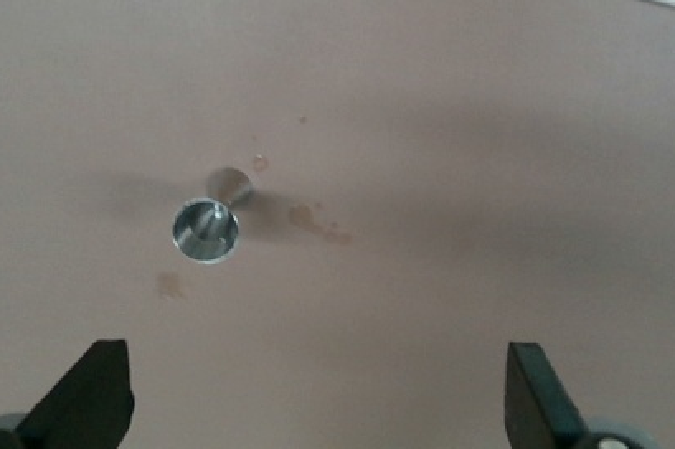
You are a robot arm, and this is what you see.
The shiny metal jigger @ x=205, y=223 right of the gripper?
No
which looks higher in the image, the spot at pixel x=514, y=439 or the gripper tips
The gripper tips
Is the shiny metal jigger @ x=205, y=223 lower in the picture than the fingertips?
No
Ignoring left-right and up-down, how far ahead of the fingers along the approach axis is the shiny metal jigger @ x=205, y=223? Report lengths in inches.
11.9
